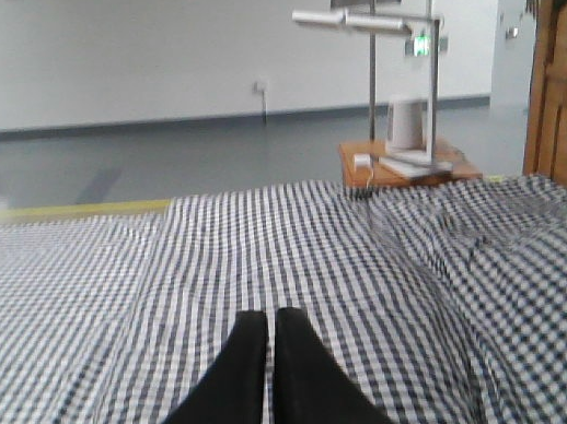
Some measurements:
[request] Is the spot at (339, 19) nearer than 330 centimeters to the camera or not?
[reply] Yes.
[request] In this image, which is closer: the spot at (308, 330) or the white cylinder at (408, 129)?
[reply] The spot at (308, 330).
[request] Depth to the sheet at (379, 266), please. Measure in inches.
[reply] 37.8 inches.
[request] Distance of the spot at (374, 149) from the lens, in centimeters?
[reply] 193.3 centimeters.
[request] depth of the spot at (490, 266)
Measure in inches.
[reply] 36.6 inches.
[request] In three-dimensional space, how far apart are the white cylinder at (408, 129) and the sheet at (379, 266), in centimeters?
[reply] 100.2 centimeters.
